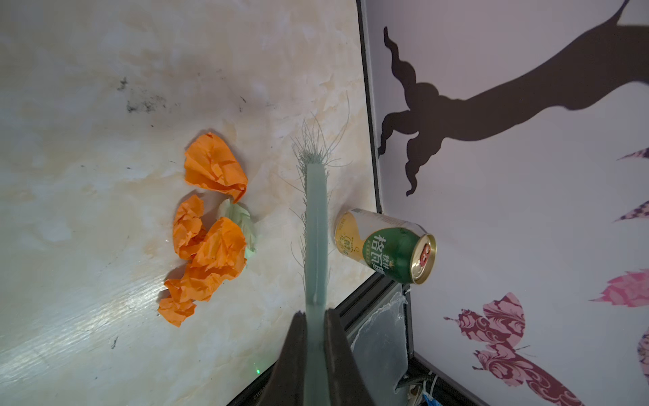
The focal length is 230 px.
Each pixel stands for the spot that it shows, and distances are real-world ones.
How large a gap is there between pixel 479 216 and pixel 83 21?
1.470 ft

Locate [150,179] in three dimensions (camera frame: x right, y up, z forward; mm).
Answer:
(-131, 10, 182)

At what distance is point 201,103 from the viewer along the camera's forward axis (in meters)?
0.196

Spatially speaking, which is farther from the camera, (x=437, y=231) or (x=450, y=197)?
(x=437, y=231)

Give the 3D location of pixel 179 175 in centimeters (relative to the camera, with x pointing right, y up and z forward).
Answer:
(-11.5, 1.4, 19.4)

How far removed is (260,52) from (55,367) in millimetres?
284

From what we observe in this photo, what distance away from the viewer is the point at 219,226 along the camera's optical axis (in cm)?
18.3

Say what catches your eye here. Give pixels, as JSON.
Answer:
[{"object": "teal bristle brush", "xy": [316, 217]}]

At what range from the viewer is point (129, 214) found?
0.176m

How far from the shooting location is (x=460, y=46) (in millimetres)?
281

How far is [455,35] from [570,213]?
9.24 inches

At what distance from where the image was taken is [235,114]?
0.216 meters

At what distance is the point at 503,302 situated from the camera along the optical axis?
0.340 m

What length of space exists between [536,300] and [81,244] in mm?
497

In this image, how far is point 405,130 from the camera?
1.220ft

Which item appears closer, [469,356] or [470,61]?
[470,61]

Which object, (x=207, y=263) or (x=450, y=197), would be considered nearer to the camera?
(x=207, y=263)

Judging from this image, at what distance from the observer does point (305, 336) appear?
0.078 metres
